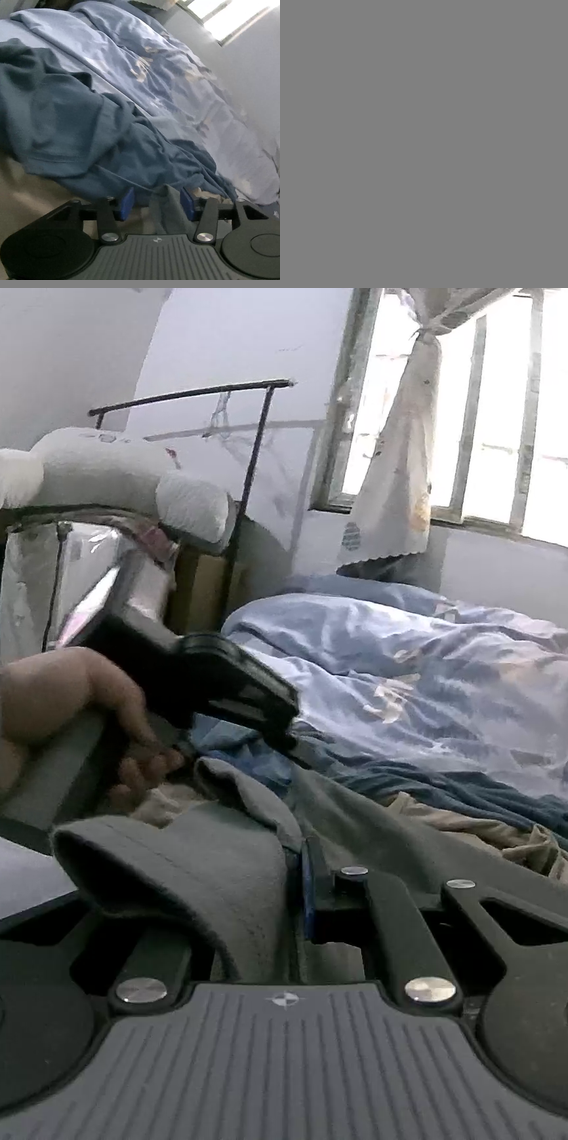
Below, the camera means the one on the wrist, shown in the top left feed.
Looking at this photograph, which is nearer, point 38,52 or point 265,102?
point 38,52

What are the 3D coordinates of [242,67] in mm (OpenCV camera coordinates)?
(792, -600, 987)

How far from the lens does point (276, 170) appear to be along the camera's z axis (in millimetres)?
961

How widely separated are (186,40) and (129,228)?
1210mm

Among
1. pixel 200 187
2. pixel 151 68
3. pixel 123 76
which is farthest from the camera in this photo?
pixel 151 68

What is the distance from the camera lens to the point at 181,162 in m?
0.235

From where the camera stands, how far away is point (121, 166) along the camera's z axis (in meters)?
0.170

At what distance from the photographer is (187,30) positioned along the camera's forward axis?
0.932 metres

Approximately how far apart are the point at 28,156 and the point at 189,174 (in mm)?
206

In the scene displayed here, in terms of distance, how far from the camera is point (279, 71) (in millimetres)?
905

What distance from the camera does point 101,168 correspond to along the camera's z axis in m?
0.150

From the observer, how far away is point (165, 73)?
2.138 feet

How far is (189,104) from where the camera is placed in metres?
0.673

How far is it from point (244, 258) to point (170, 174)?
6.21 inches

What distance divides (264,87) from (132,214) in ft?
4.836

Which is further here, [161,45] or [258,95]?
[258,95]

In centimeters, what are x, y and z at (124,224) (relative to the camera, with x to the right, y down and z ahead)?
(-1.9, 9.0, 15.6)

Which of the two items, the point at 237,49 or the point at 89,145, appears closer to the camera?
the point at 89,145

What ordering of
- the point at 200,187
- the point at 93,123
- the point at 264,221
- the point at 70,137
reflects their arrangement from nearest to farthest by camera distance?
the point at 264,221 → the point at 70,137 → the point at 93,123 → the point at 200,187

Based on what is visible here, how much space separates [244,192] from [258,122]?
89.0 cm

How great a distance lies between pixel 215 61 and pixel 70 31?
1017 mm

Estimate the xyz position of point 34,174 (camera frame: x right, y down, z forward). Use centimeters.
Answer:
(-8.0, 2.4, 10.0)

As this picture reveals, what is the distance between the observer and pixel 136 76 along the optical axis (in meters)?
0.549
